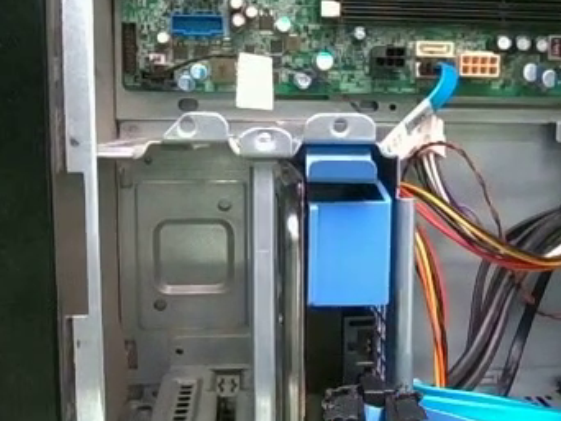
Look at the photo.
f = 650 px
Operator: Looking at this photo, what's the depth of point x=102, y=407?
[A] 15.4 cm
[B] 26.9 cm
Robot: [A]
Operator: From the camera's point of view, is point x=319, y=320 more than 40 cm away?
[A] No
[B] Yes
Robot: [A]
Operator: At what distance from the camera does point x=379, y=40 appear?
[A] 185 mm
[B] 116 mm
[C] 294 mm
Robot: [C]
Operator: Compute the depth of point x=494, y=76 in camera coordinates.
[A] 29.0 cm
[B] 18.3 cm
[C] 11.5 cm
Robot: [A]
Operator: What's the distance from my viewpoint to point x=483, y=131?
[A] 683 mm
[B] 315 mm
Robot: [B]
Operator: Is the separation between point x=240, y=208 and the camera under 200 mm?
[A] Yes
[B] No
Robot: [B]
